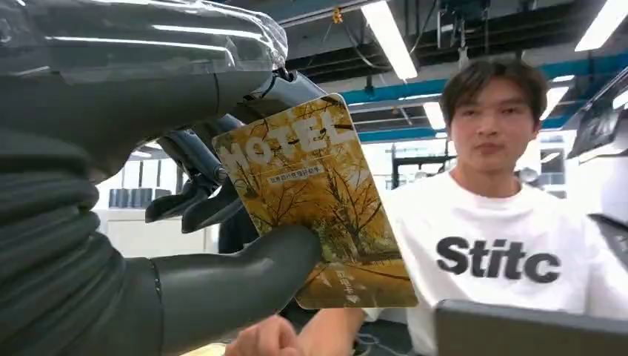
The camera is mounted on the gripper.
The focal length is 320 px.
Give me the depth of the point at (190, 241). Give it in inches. 22.3 inches
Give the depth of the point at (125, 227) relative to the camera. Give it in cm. 46.6 centimetres
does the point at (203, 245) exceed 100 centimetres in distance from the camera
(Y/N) N
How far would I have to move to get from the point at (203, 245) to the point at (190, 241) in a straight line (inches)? 1.2 inches
